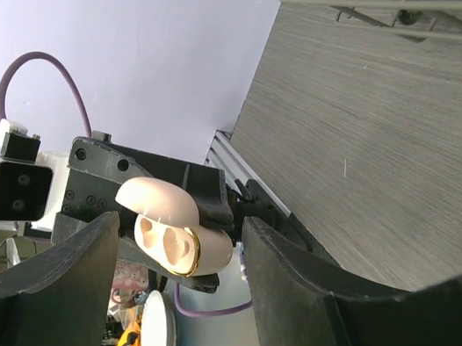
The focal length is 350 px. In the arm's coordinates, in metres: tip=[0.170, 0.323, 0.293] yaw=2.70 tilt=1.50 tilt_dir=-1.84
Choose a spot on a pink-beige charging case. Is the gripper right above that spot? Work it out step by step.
Pink-beige charging case: at (189, 248)
Spot straight below the gripper: (179, 223)
Error right in the image ≈ 0.002 m
Error up in the image ≈ -0.010 m
Image right, in the arm's axes = (cos(yaw), sin(yaw)) = (cos(2.70), sin(2.70)) = (-0.904, 0.427)
Image up, in the arm's axes = (-sin(yaw), cos(yaw)) = (-0.427, -0.904)
Move = error right × image right + error up × image up = 0.002 × (-0.904, 0.427) + (-0.010) × (-0.427, -0.904) = (0.002, 0.010) m
New position = tip + move = (0.170, 0.323) + (0.002, 0.010) = (0.172, 0.333) m
Distance to move = √(0.002² + 0.010²) = 0.010 m
Lined up (within 0.02 m)? 0.010 < 0.02, so yes
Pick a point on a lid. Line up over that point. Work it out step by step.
Lid: at (155, 199)
Spot straight below the gripper: (179, 223)
Error right in the image ≈ 0.006 m (measured parallel to the ground, though from here the point appears left of the landing spot)
Error up in the image ≈ 0.007 m
Image right, in the arm's axes = (cos(yaw), sin(yaw)) = (cos(2.70), sin(2.70)) = (-0.904, 0.427)
Image up, in the arm's axes = (-sin(yaw), cos(yaw)) = (-0.427, -0.904)
Move = error right × image right + error up × image up = 0.006 × (-0.904, 0.427) + 0.007 × (-0.427, -0.904) = (-0.008, -0.004) m
New position = tip + move = (0.170, 0.323) + (-0.008, -0.004) = (0.162, 0.319) m
Distance to move = √((-0.008)² + (-0.004)²) = 0.009 m
Lined up to begin with (within 0.02 m)? 0.009 < 0.02, so yes
